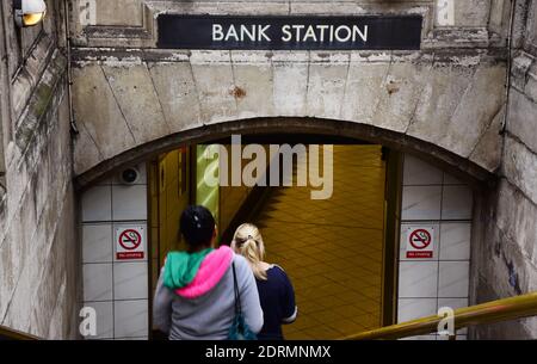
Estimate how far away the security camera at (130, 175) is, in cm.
705.5
